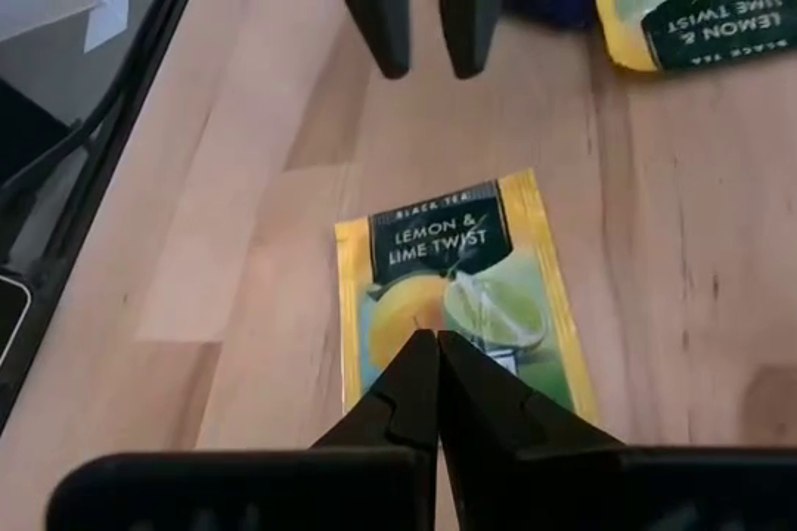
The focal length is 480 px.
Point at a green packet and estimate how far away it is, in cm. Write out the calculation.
Location: (449, 264)
Endpoints: (343, 351), (565, 294)
Apparent span = √((565 − 343)² + (351 − 294)²) = 229 px
Physical span ≈ 6.6 cm
Depth = focal length × physical span ÷ apparent span = 480 × 6.6 ÷ 229 = 13.8 cm
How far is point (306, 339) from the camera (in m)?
0.153
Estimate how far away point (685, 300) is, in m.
0.119
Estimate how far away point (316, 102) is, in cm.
20.3
